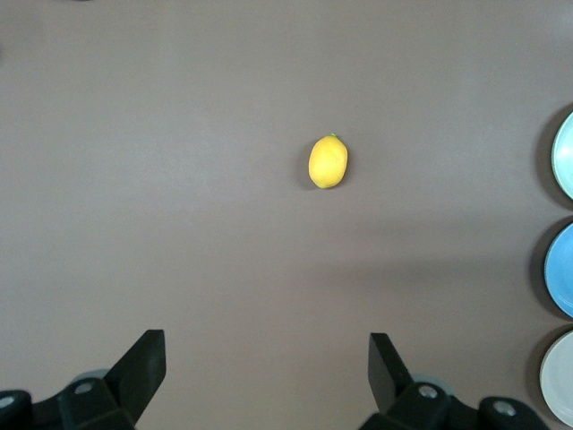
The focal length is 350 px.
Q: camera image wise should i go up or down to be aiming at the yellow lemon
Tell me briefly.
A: Up from the camera's view.
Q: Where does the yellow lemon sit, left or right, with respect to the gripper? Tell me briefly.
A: Right, judging by the image.
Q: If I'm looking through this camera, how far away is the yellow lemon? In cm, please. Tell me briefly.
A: Estimated at 56.2 cm.
